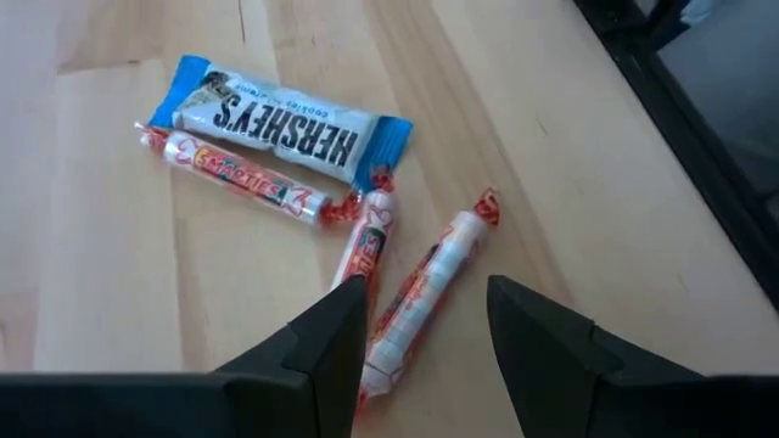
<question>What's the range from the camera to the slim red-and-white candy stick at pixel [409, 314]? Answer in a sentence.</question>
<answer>Its depth is about 11.9 centimeters.</answer>
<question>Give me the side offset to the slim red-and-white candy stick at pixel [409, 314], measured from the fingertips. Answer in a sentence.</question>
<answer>I'd say 0.5 centimeters left.</answer>
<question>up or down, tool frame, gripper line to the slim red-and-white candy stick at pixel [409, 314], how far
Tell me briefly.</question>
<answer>1.1 centimeters down relative to the gripper axis.</answer>
